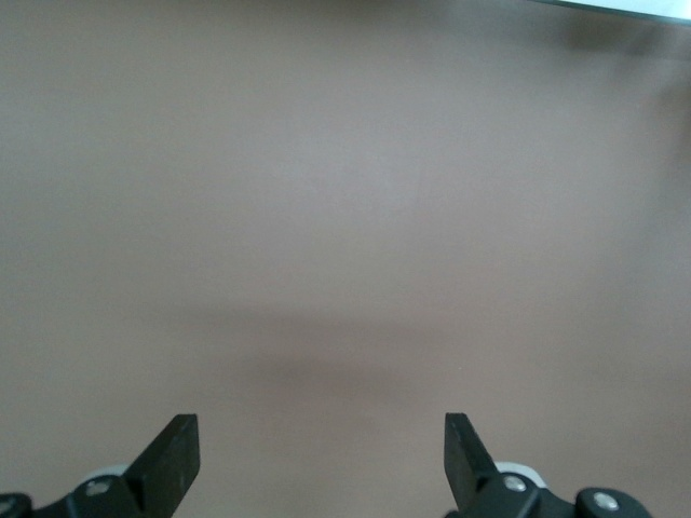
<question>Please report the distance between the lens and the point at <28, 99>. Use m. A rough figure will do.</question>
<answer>0.57 metres</answer>
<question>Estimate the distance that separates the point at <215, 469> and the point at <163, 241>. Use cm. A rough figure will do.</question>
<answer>34 centimetres</answer>
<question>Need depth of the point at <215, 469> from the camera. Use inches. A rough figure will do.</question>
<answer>24 inches</answer>
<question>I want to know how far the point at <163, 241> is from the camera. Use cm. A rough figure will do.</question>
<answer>59 centimetres</answer>
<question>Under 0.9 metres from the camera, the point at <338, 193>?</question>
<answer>yes</answer>
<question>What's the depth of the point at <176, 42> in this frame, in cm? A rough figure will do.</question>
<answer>56 centimetres</answer>
